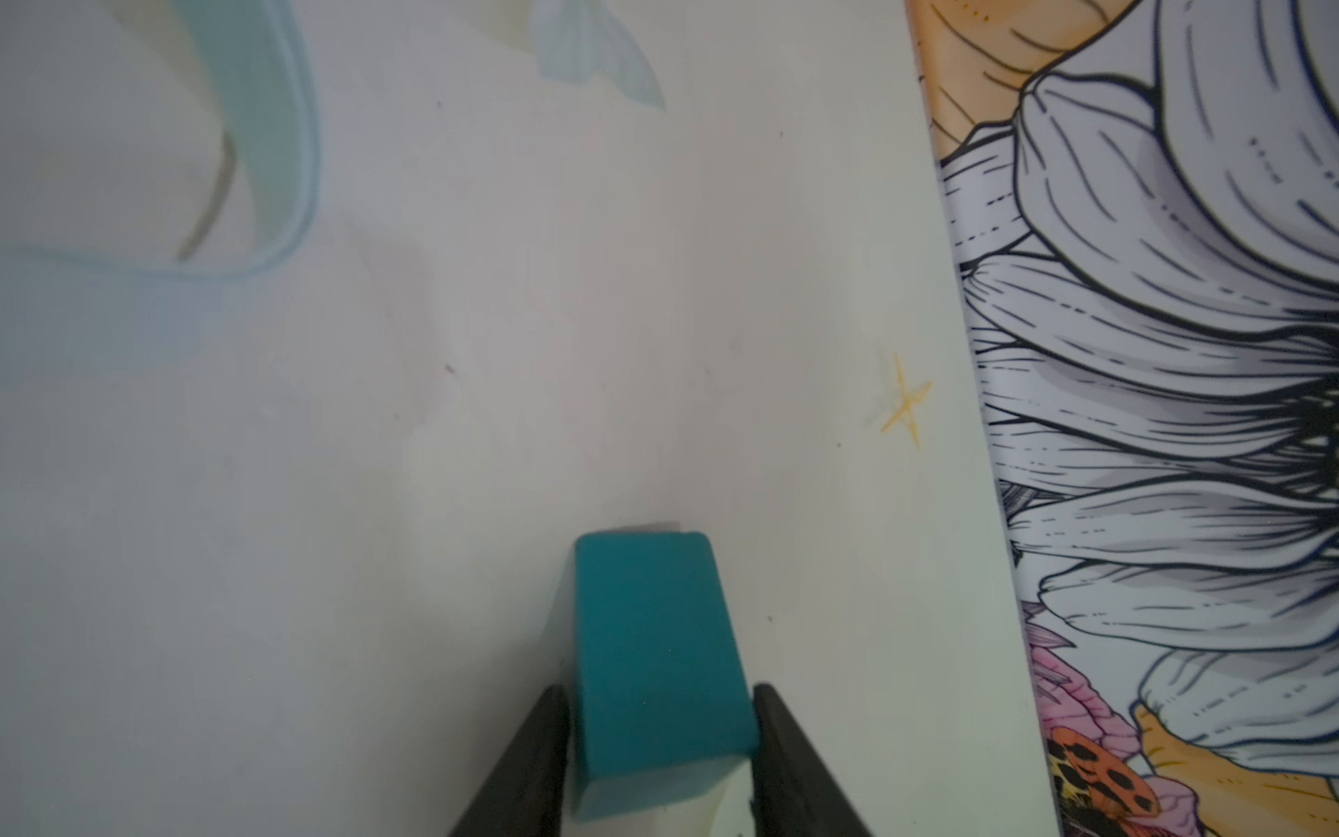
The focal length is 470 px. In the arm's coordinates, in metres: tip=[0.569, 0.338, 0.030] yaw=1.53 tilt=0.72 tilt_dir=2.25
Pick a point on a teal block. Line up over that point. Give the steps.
Teal block: pixel (667, 725)
Going straight down, the gripper lands at: (660, 705)
Gap right in the image ≈ -0.010 m
Gap up in the image ≈ 0.008 m, ignoring height (the point only appears below the landing spot because of the viewpoint)
Image right, in the arm's axes = (cos(yaw), sin(yaw)) = (cos(1.53), sin(1.53)) = (0.041, 0.999)
Image up, in the arm's axes = (-sin(yaw), cos(yaw)) = (-0.999, 0.041)
Move = gap right × image right + gap up × image up = -0.010 × (0.041, 0.999) + 0.008 × (-0.999, 0.041) = (-0.008, -0.010) m
Goal = tip + move = (0.569, 0.338) + (-0.008, -0.010) = (0.561, 0.328) m
Distance to move = √((-0.008)² + (-0.010)²) = 0.013 m
Lined up before the move (within 0.02 m)? 0.013 < 0.02, so yes
